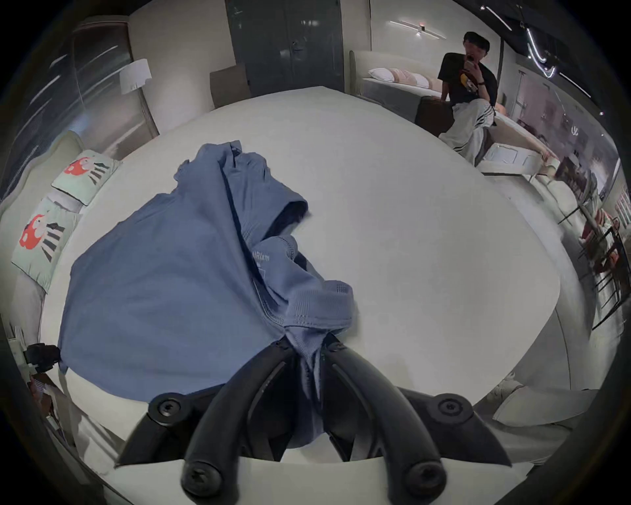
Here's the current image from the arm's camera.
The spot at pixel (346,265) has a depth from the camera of 17 cm.
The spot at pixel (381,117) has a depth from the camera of 43 cm.
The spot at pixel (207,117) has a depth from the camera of 72 cm.
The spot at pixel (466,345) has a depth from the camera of 12 cm.
